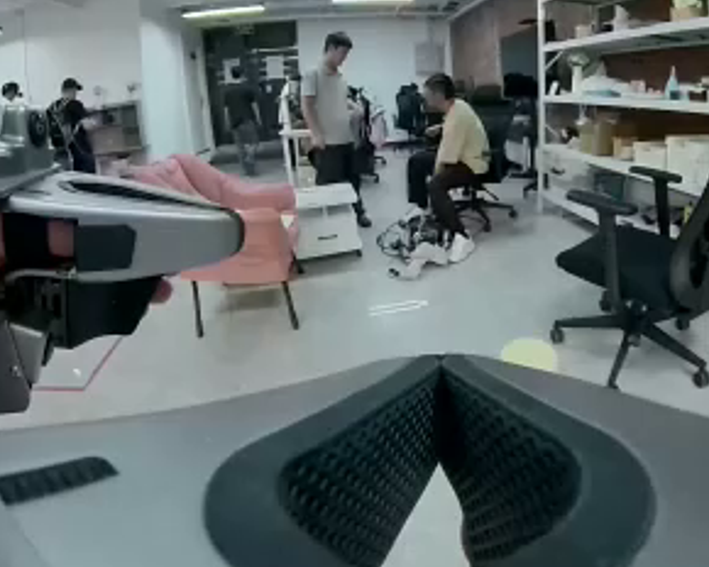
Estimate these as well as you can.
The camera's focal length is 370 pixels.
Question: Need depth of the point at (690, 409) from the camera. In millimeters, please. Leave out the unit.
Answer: 1017

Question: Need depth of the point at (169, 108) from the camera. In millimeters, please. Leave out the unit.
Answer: 5179

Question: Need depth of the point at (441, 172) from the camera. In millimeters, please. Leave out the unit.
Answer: 2406

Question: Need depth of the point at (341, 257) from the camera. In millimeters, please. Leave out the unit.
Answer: 2711

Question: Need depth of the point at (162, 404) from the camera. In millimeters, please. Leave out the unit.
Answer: 1586

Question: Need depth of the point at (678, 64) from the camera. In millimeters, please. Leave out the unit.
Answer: 1576

